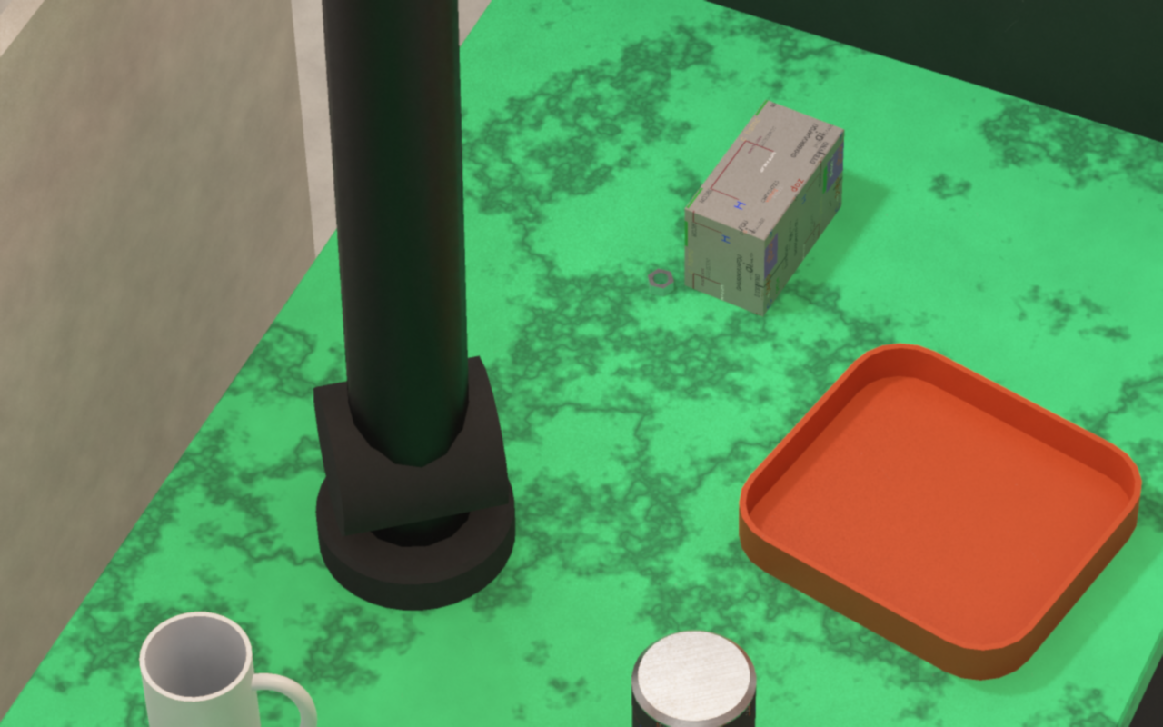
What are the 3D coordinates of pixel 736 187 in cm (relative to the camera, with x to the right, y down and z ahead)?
(10.2, -11.6, 287.8)

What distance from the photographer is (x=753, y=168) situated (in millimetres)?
2889

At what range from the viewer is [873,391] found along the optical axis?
2856mm

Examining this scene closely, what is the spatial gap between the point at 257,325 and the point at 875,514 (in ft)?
2.753

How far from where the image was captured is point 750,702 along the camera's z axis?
2564 mm

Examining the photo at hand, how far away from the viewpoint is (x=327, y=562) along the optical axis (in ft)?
9.051

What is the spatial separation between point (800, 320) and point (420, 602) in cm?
34.8

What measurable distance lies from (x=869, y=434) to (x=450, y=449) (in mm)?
311

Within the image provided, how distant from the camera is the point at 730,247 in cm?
287.1

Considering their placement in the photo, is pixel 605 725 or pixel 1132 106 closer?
pixel 605 725

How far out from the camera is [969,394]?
9.320 feet

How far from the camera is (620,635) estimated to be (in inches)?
107.50

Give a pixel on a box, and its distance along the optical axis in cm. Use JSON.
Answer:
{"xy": [763, 207], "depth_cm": 286.5}

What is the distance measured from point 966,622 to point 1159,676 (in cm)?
73.8

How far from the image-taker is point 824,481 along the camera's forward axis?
2806 mm

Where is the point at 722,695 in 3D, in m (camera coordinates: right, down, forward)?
(0.083, 0.196, 2.561)

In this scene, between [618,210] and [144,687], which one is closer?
[144,687]

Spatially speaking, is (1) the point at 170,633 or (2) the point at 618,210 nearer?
(1) the point at 170,633
